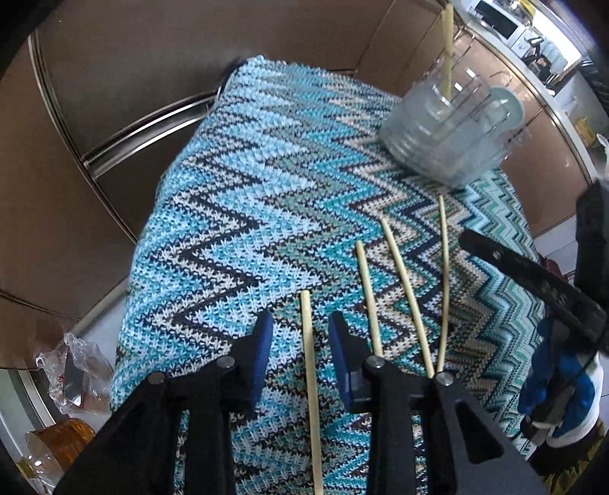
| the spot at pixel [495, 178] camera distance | 31.5 centimeters |
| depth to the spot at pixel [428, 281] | 17.8 centimeters |
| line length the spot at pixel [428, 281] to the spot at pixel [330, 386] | 11.8 centimeters |
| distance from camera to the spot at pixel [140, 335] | 11.0 centimeters |
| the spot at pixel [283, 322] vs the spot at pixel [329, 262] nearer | the spot at pixel [283, 322] |
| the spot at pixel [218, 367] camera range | 7.5 centimeters |
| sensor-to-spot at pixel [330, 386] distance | 13.0 centimeters |
